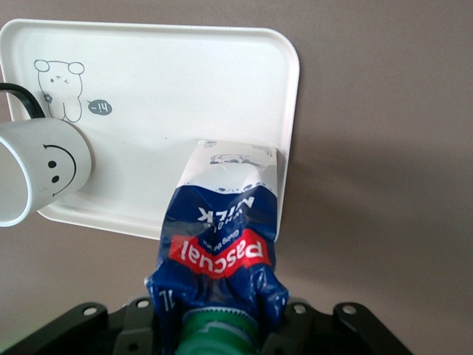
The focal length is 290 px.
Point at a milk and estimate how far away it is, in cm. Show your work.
Location: (222, 230)
Edges: (159, 247), (274, 247)
Size in the image = 274 - 159 = 115 px
Actual size ≈ 4.7 cm
Distance = focal length · actual size / size in the image = 290 · 4.7 / 115 = 11.9 cm
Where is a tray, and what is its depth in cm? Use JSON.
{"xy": [185, 89], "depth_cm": 27.5}
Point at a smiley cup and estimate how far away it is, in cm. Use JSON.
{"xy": [41, 174], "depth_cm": 25.2}
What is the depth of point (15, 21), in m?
0.282
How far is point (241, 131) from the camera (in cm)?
27.6
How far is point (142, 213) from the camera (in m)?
0.329
